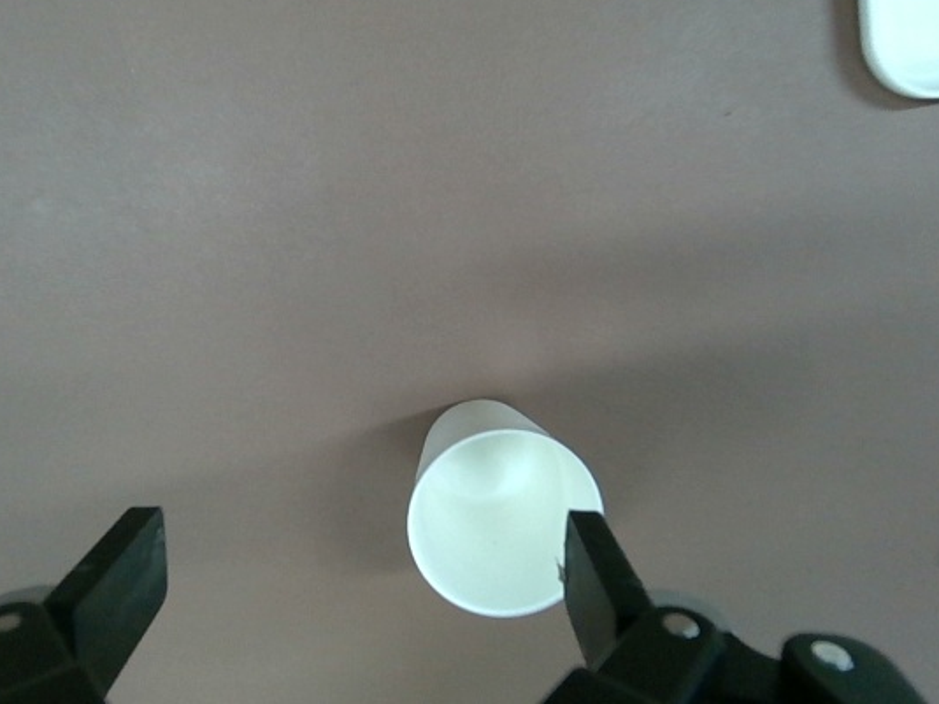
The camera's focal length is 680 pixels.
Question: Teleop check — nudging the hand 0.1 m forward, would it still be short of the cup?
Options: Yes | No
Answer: Yes

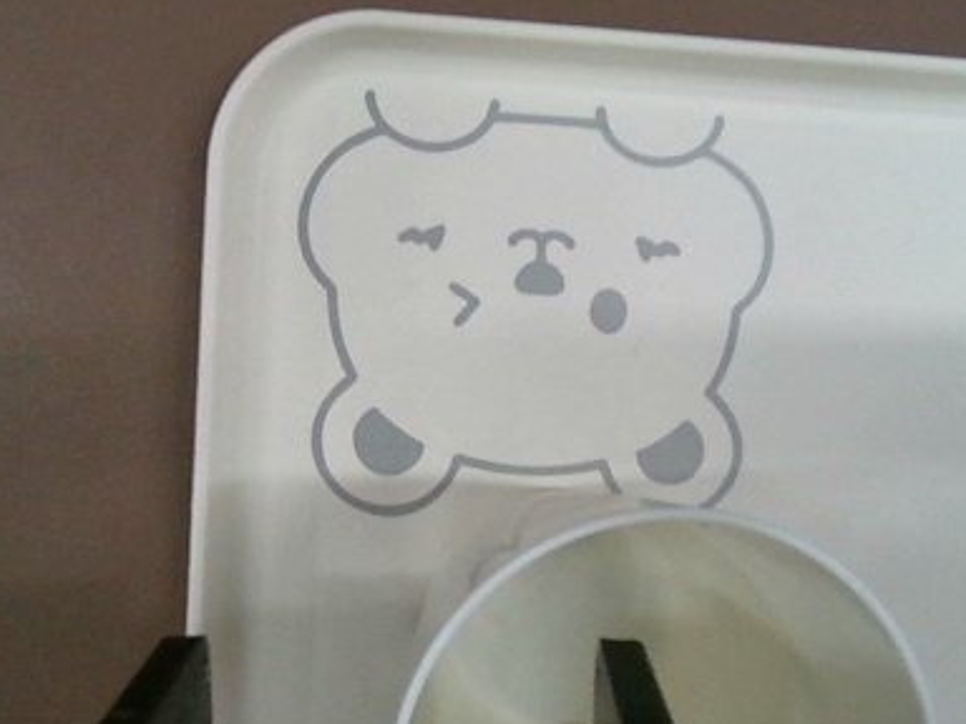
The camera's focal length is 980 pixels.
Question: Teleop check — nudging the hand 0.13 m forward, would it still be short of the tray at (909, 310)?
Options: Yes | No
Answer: No

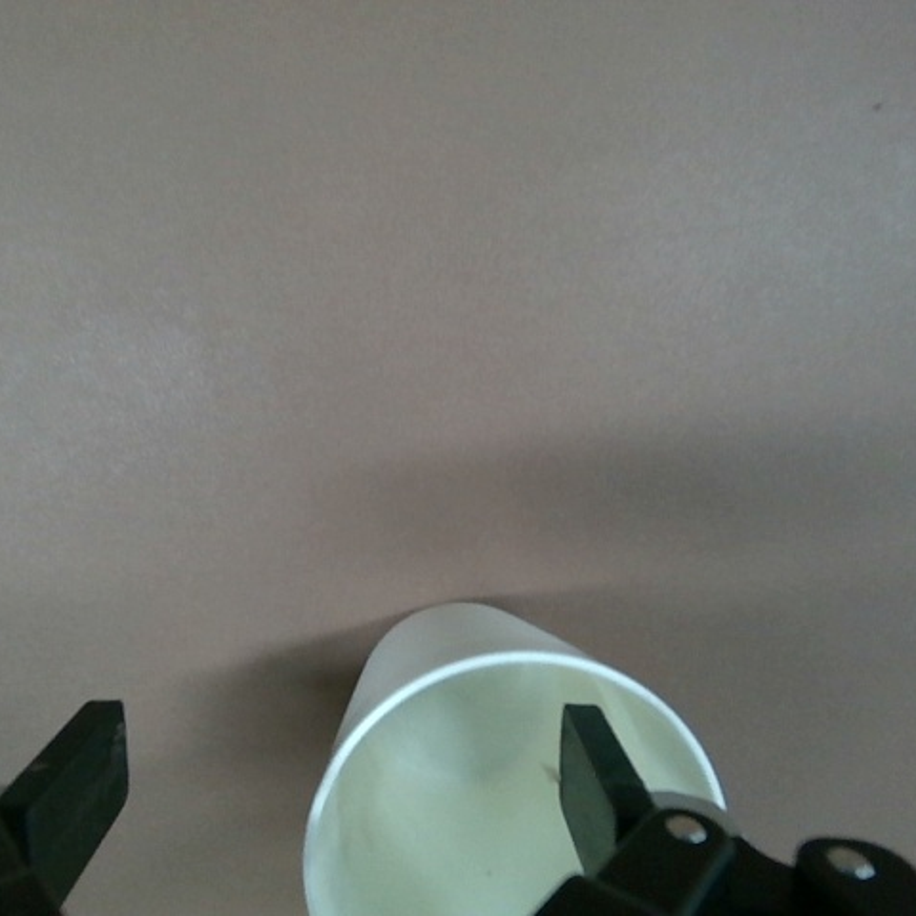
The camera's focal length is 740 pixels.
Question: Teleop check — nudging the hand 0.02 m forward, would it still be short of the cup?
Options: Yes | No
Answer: Yes

